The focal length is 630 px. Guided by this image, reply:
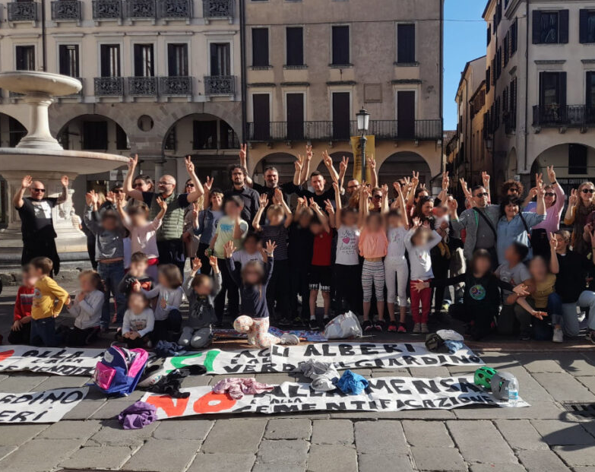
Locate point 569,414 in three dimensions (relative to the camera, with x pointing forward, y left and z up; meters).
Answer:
(4.83, -2.14, -1.40)

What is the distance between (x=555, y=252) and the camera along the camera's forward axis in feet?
23.2

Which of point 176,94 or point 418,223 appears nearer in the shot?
point 418,223

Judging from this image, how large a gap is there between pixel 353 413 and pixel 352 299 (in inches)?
126

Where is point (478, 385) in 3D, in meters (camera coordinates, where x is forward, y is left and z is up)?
(5.42, -1.58, -1.31)

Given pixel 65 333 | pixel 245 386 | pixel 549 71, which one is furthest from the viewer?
pixel 549 71

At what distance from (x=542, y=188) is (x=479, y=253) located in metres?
1.21

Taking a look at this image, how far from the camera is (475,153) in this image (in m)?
46.9

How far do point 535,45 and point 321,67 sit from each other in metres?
9.94

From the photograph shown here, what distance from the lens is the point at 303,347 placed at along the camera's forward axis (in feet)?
22.6

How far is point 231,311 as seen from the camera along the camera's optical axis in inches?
333

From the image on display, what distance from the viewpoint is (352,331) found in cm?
726

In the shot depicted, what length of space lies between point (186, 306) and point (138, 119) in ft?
72.9

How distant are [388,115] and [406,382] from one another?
25.1 meters

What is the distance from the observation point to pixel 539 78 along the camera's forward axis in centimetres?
2843

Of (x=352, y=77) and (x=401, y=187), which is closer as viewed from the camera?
(x=401, y=187)

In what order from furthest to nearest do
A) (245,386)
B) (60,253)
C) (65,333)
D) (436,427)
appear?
(60,253)
(65,333)
(245,386)
(436,427)

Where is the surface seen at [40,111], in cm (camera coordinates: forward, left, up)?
(1460, 584, 284)

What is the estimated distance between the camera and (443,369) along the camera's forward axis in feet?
19.8

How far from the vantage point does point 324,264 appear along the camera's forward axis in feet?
26.6

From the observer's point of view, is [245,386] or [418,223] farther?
[418,223]

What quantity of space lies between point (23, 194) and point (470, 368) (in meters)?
5.96

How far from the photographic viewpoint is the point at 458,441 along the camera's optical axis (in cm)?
439
